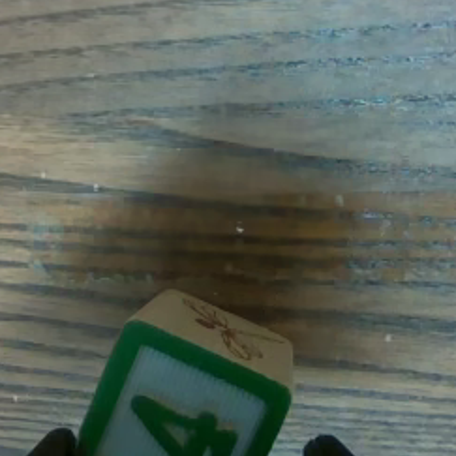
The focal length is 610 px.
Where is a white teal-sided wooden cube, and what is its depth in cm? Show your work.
Pixel: (196, 387)
Endpoints: (103, 373), (271, 446)
Size in pixels = sqrt((271 - 103)^2 + (446 - 373)^2) = 183 px
Physical size: about 2.7 cm
Depth = focal length * physical size / size in pixels = 610 * 2.7 / 183 = 9.0 cm
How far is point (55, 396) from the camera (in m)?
0.135
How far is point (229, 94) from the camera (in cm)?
12.5
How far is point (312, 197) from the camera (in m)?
0.124
